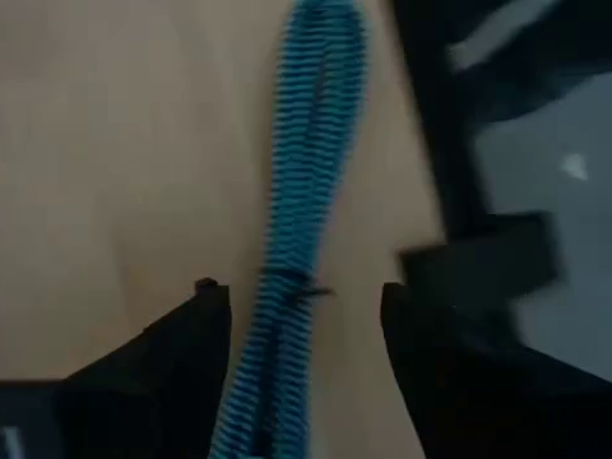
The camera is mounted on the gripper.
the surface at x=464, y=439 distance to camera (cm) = 7.2
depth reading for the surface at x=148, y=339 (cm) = 7.0
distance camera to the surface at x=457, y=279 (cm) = 15.4
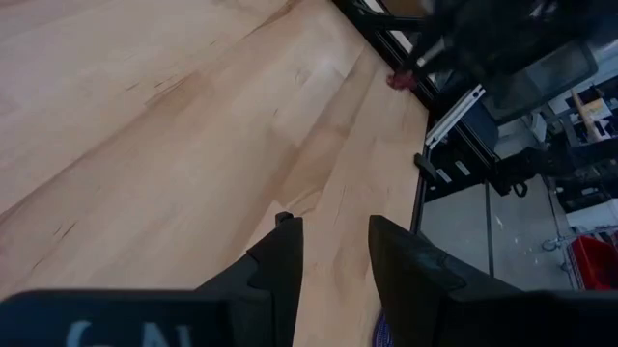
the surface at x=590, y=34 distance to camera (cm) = 28.9
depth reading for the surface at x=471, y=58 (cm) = 34.5
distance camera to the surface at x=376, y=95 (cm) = 55.1
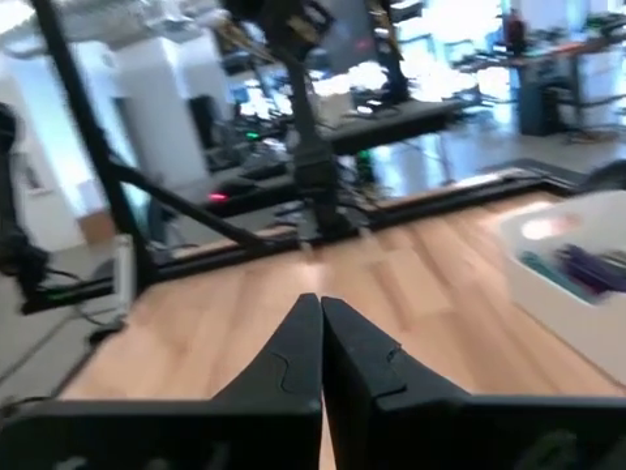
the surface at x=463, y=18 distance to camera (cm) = 434.8
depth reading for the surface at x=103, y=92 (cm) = 465.2
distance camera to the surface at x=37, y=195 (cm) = 461.2
